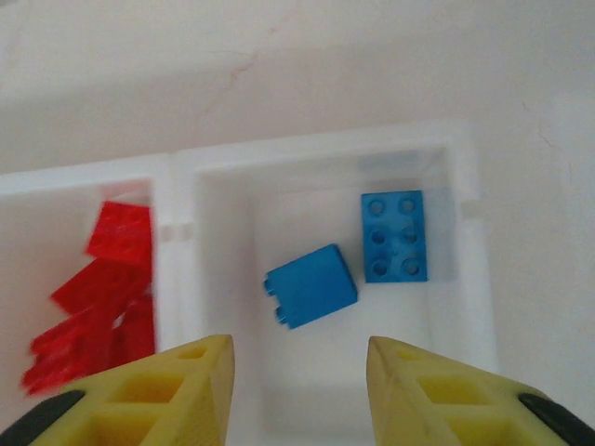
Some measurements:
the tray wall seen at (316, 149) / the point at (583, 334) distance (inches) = 6.8
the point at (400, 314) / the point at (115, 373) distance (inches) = 6.5
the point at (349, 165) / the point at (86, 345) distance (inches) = 5.5
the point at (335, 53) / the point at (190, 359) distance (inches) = 8.1
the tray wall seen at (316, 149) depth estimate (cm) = 14.3
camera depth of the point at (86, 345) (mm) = 158
